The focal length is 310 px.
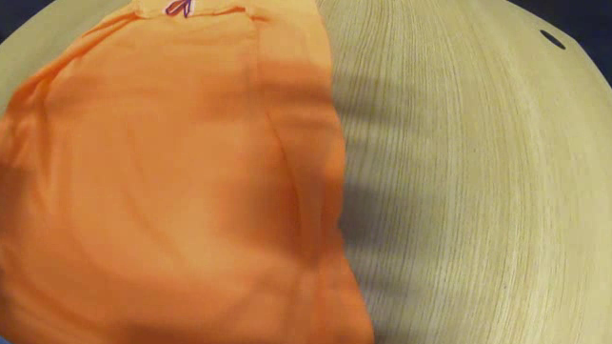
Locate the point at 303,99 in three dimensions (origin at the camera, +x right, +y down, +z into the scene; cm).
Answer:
(-0.1, -5.5, 19.8)

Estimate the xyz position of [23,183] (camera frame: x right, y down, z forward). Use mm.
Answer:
(-207, -9, 156)

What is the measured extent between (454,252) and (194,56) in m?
0.234

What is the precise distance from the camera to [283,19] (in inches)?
9.65

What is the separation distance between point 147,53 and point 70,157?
4.46 inches

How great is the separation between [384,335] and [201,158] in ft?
0.498

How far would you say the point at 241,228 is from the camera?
153mm

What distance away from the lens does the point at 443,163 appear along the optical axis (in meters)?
0.188

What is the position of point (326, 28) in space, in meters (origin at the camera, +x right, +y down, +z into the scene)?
(0.022, -0.154, 0.255)

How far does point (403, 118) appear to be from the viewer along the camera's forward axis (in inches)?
8.02

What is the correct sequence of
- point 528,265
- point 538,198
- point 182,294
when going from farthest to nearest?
point 538,198, point 528,265, point 182,294

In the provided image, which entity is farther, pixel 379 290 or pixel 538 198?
pixel 538 198

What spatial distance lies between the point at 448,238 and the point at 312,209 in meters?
0.084

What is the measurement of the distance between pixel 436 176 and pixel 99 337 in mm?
233

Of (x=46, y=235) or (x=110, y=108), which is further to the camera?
(x=110, y=108)

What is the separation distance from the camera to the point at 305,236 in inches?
6.10

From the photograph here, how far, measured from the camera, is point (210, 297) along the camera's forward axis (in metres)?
0.134

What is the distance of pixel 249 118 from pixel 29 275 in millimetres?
189

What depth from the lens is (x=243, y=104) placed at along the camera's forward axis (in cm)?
19.0

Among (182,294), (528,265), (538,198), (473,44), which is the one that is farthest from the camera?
(473,44)

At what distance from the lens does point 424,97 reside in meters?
0.216

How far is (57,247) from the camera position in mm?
140

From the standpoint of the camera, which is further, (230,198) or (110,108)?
(110,108)
